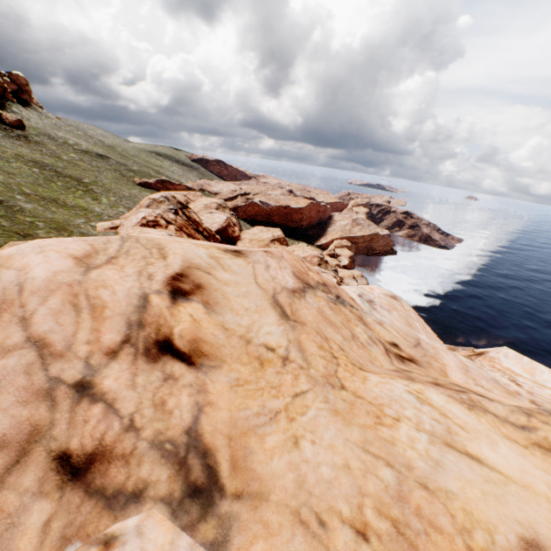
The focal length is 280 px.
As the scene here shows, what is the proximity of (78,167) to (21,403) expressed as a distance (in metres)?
69.9

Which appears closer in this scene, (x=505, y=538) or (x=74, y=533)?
(x=74, y=533)

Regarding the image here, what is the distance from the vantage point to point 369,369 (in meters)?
6.73

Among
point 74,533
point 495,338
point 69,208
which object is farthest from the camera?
point 495,338

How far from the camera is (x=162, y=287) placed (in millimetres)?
5712

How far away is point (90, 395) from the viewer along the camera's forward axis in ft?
11.6

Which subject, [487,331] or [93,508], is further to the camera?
[487,331]

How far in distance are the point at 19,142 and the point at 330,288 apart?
72.4 m

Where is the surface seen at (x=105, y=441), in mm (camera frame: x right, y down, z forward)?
(-1901, 1855, 3143)

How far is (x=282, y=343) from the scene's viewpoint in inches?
233

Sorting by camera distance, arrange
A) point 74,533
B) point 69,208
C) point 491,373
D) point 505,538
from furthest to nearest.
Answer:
point 69,208, point 491,373, point 505,538, point 74,533

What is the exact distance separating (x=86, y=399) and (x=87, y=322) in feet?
4.56

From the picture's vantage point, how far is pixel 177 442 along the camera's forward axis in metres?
3.43

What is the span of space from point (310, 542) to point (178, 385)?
2476 millimetres

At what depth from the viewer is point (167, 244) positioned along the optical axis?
691 cm

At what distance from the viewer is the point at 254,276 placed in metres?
7.44

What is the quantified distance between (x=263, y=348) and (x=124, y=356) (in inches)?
96.7

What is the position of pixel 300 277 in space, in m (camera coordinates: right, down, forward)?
(0.82, 0.07, 9.11)

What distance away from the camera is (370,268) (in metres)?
75.0

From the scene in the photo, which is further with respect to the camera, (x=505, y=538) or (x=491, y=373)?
(x=491, y=373)

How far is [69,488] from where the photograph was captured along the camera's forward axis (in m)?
2.77

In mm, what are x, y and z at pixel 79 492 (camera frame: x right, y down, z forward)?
(-1925, 2134, 2759)

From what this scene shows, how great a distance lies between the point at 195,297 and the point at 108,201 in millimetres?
53207
